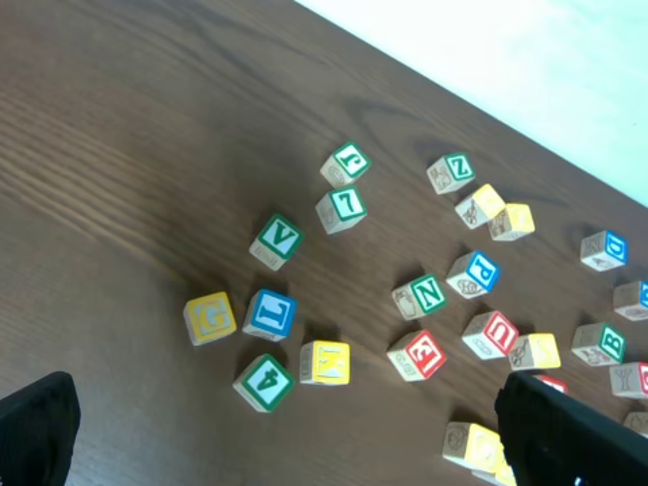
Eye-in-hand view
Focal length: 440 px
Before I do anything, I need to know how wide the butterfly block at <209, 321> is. 3.3cm
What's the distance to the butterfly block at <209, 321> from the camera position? 31.6cm
